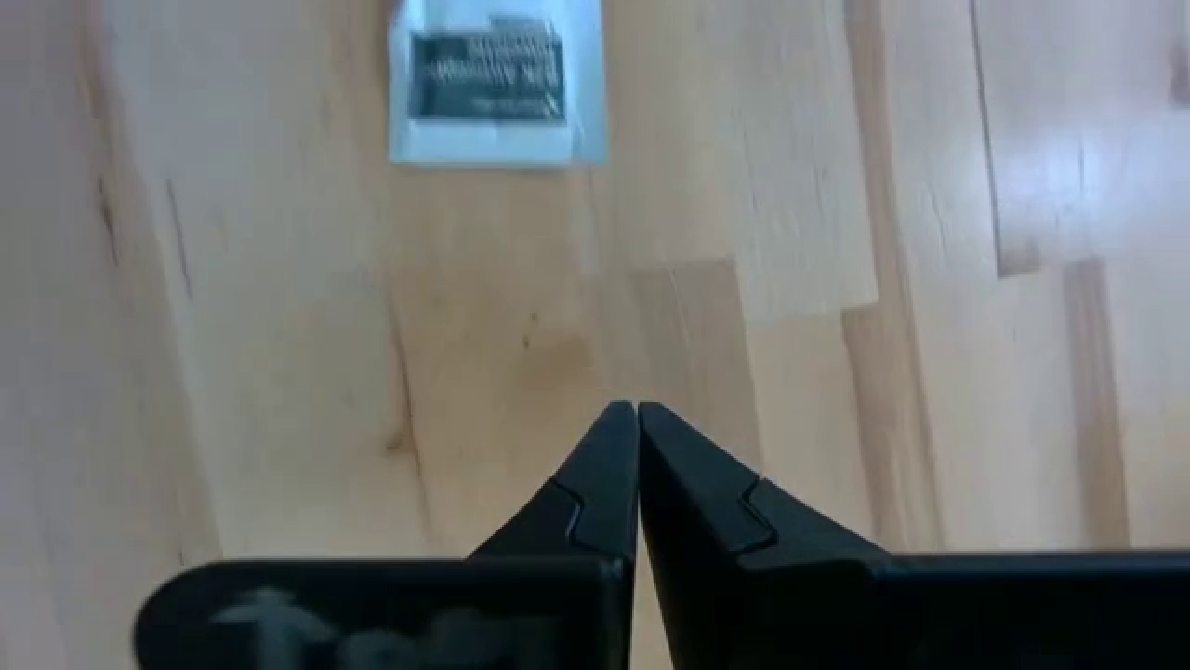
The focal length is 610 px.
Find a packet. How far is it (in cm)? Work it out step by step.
Location: (497, 105)
Edges: (391, 83), (603, 83)
Span in pixels = 603 - 391 = 212 px
Real span ~ 5.0 cm
Depth = focal length * real span / span in pixels = 610 * 5.0 / 212 = 14.4 cm
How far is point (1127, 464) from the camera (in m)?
0.200
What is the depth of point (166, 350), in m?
0.130
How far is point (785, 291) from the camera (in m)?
0.166
